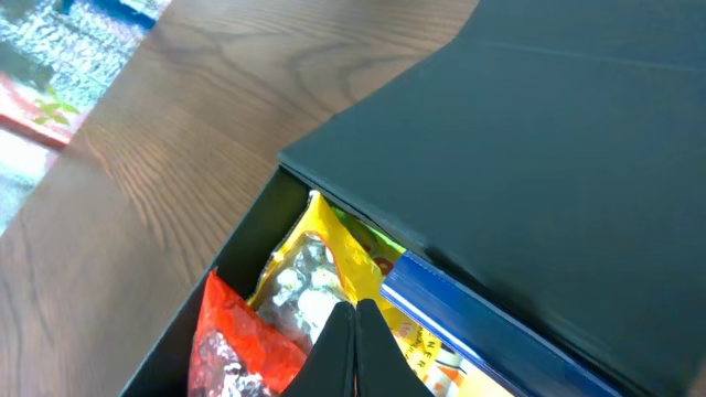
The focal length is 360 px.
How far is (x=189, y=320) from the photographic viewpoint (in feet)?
0.710

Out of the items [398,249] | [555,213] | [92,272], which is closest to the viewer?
[555,213]

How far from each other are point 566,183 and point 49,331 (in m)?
0.584

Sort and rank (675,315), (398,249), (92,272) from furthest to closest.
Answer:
1. (92,272)
2. (398,249)
3. (675,315)

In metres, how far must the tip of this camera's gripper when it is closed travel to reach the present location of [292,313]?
0.112

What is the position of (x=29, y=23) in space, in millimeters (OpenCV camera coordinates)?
(-581, -314, 644)

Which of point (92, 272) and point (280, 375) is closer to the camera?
point (280, 375)

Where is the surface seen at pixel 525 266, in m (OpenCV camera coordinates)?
(0.064, 0.025, 0.130)

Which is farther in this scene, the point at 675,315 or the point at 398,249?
the point at 398,249

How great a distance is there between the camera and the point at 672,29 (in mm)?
205

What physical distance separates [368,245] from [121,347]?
0.304 meters

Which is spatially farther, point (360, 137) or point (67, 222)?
point (67, 222)

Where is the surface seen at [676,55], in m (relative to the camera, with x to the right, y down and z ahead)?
(0.180, -0.078, 0.196)

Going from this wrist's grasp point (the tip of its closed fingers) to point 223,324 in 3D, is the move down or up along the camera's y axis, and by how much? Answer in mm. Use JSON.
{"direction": "down", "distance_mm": 33}

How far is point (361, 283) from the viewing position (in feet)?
0.616

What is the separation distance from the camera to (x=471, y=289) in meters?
0.132

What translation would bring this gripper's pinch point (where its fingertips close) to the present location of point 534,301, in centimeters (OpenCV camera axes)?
(6.3, 0.1, 2.6)

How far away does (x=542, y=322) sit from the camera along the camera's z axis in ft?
0.380

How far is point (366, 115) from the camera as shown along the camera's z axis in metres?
0.231

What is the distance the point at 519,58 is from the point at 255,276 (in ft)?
0.749

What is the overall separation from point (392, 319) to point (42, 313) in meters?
0.541

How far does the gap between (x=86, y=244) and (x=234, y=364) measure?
1.432ft

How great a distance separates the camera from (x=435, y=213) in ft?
0.522

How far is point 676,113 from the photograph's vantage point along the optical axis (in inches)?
6.72

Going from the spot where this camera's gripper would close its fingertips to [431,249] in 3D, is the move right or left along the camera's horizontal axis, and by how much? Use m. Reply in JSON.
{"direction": "right", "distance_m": 0.034}

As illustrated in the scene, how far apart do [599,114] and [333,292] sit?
166mm

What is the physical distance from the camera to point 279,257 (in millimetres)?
226
